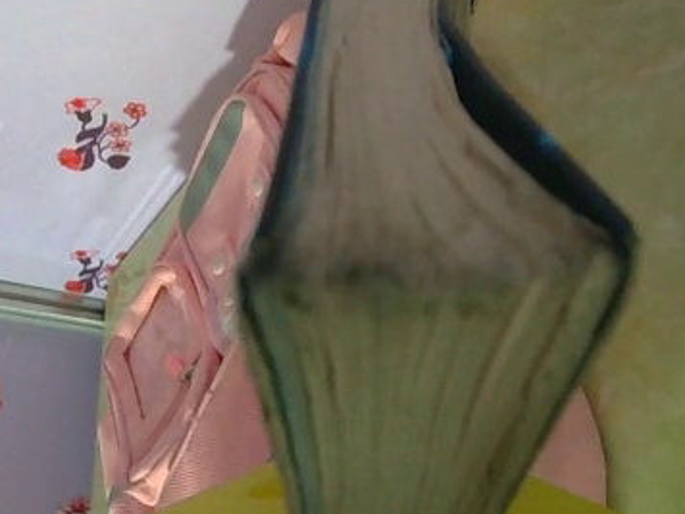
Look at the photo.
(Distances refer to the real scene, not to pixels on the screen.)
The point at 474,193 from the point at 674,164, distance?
0.263 m
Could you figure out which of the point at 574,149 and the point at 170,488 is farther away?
the point at 170,488
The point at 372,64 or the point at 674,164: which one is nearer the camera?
the point at 372,64
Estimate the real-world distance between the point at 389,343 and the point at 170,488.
0.438 m
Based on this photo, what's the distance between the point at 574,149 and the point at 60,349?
0.740 m
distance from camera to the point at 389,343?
0.051 m
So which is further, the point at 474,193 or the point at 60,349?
the point at 60,349
